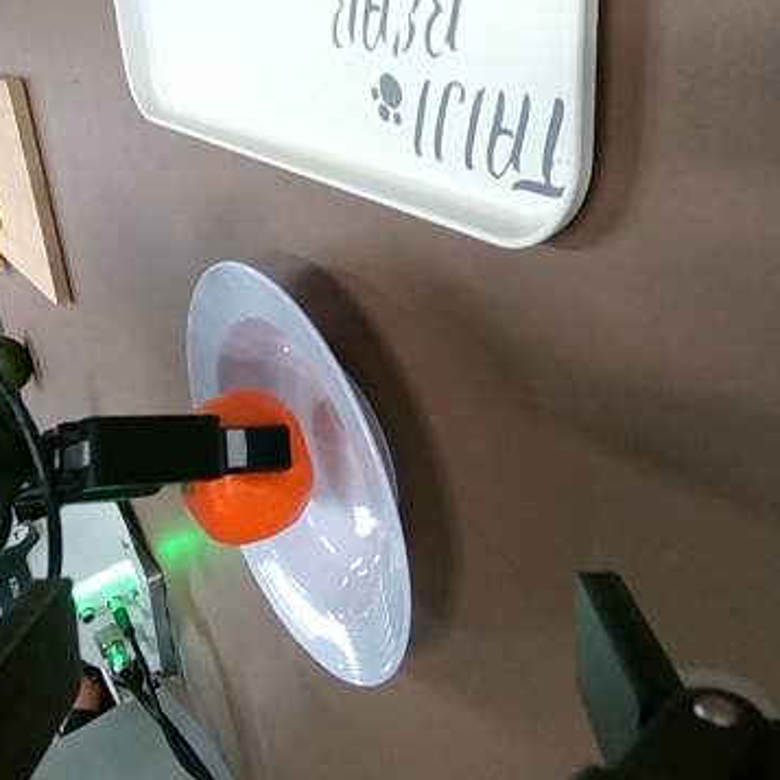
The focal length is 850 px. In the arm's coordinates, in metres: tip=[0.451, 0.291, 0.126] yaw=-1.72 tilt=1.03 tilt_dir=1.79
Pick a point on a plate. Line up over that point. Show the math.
Plate: pixel (337, 580)
Where the gripper would land: (731, 391)
Error right in the picture: about -0.187 m
Error up in the picture: about -0.204 m
Picture right, in the arm's axes = (cos(yaw), sin(yaw)) = (cos(-1.72), sin(-1.72)) = (-0.149, -0.989)
Picture up, in the arm's axes = (-sin(yaw), cos(yaw)) = (0.989, -0.149)
Move = error right * picture right + error up * picture up = -0.187 * (-0.149, -0.989) + (-0.204) * (0.989, -0.149) = (-0.174, 0.215) m
Target = tip + move = (0.451, 0.291) + (-0.174, 0.215) = (0.277, 0.506) m
Length of the move = sqrt((-0.174)^2 + 0.215^2) = 0.277 m
Lined up before moving (within 0.02 m)? 0.277 >= 0.02, so no
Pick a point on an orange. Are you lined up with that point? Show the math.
Orange: pixel (254, 507)
Where the gripper would land: (731, 391)
Error right in the picture: about -0.205 m
Error up in the picture: about -0.152 m
Picture right, in the arm's axes = (cos(yaw), sin(yaw)) = (cos(-1.72), sin(-1.72)) = (-0.149, -0.989)
Picture up, in the arm's axes = (-sin(yaw), cos(yaw)) = (0.989, -0.149)
Move = error right * picture right + error up * picture up = -0.205 * (-0.149, -0.989) + (-0.152) * (0.989, -0.149) = (-0.120, 0.225) m
Target = tip + move = (0.451, 0.291) + (-0.120, 0.225) = (0.331, 0.516) m
Length of the move = sqrt((-0.120)^2 + 0.225^2) = 0.255 m
Lined up (within 0.02 m)? 0.255 >= 0.02, so no
